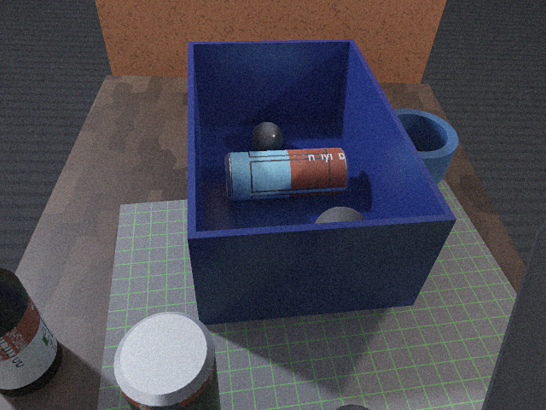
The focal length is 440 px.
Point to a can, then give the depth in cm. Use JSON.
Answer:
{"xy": [286, 173], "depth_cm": 46.9}

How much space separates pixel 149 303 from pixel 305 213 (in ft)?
0.63

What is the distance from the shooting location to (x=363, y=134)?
50.9 centimetres

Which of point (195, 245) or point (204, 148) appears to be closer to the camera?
point (195, 245)

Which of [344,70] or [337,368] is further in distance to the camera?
[344,70]

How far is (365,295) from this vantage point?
1.288 ft

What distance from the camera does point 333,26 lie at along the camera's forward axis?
0.70 m

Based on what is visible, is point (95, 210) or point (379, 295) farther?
point (95, 210)

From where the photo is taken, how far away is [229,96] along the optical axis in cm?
56.6

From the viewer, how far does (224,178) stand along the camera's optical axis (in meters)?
0.52

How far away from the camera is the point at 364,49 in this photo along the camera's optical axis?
730mm

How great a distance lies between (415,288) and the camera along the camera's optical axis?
0.40 metres

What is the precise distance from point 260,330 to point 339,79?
13.42 inches

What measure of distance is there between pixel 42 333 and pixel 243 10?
1.781 ft

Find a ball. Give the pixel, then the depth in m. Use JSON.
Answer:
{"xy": [267, 137], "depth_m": 0.532}

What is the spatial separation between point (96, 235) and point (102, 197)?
0.06 metres

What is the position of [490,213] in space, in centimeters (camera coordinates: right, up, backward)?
(25.2, -0.9, -51.0)

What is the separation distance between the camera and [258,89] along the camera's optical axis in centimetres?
56.4

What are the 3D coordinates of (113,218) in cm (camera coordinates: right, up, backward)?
(-17.3, -1.4, -47.8)
